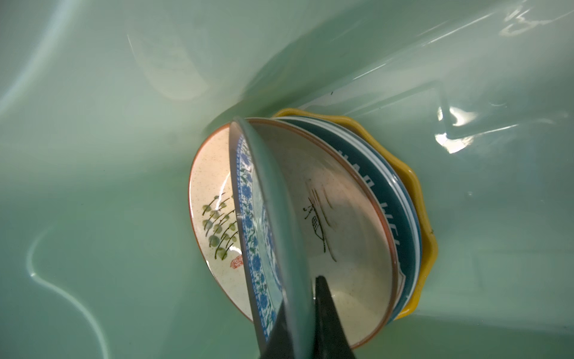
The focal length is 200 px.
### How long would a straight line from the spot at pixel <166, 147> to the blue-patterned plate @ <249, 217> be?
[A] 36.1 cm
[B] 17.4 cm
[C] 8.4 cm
C

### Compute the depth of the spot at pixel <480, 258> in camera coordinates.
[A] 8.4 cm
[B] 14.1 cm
B

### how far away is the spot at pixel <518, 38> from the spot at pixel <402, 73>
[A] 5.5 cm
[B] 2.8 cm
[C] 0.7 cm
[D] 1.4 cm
A

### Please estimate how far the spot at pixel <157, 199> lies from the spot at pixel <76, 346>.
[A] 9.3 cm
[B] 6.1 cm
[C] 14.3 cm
A

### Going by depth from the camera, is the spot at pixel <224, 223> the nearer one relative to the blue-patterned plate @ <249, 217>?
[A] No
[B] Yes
A

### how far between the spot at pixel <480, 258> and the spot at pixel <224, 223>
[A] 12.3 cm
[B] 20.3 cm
B

